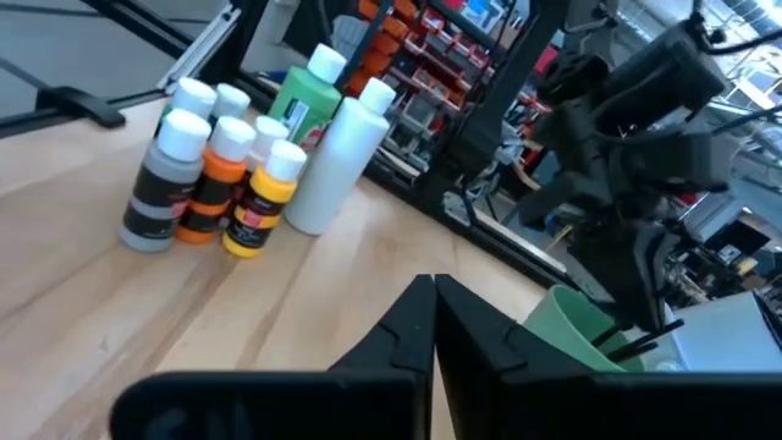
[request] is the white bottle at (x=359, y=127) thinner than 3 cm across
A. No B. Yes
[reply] A
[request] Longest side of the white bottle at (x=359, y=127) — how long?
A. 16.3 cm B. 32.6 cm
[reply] A
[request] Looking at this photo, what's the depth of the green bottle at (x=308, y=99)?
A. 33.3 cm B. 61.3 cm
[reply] A
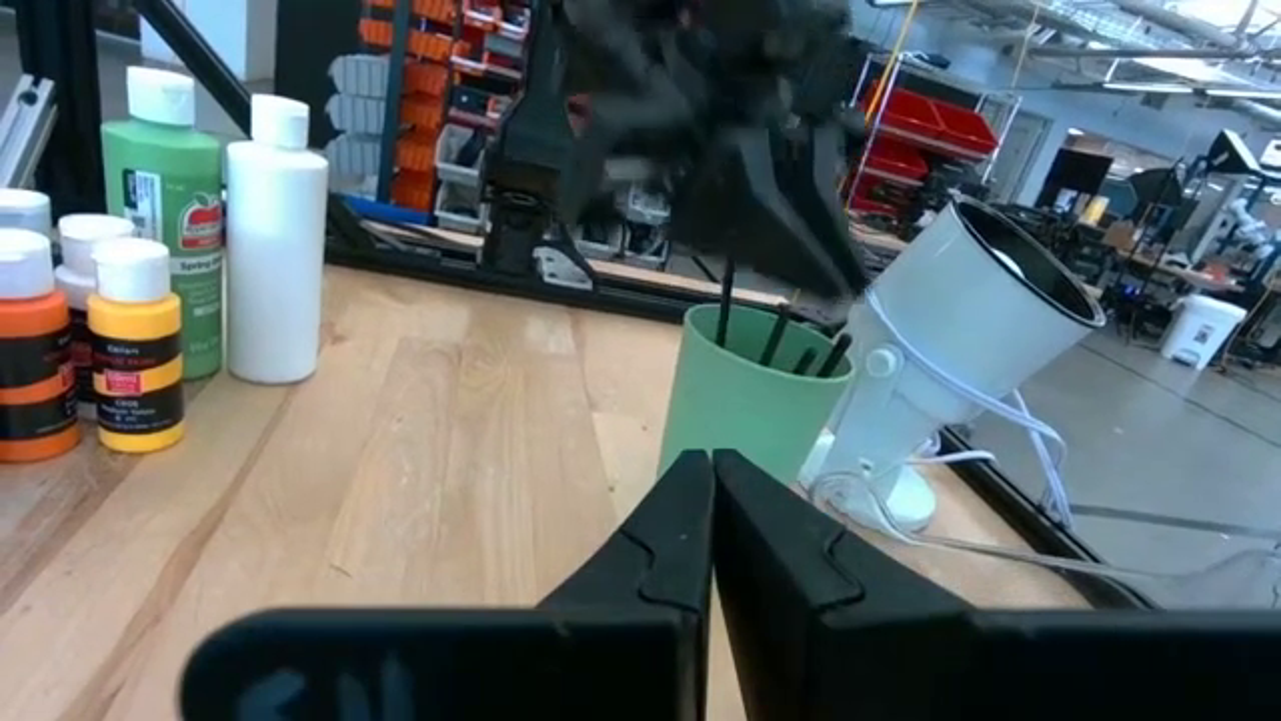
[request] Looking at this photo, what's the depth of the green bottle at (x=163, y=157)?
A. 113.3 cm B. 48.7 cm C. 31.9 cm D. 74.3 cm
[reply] C
